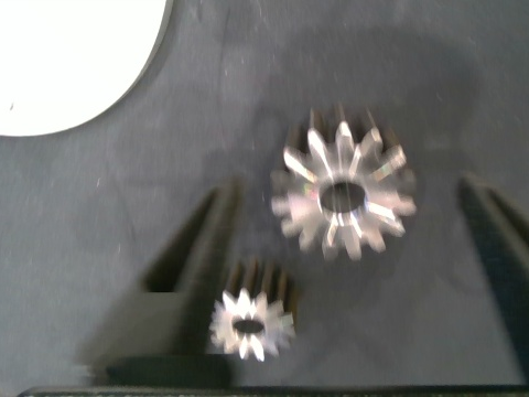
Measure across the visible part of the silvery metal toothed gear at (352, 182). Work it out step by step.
True size ≈ 4.5 cm
Edge pixels: (272, 180), (412, 185)
Size in the image = √((412 - 272)² + (185 - 180)²) = 140 px
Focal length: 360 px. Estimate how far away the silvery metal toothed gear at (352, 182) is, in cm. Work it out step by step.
Depth = focal length × true size / size in the image = 360 × 4.5 / 140 = 11.6 cm
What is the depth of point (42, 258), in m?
0.17
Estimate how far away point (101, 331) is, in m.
0.07
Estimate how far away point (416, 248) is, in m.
0.17
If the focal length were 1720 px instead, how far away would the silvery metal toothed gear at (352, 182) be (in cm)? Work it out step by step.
Depth = focal length × true size / size in the image = 1720 × 4.5 / 140 = 55.3 cm
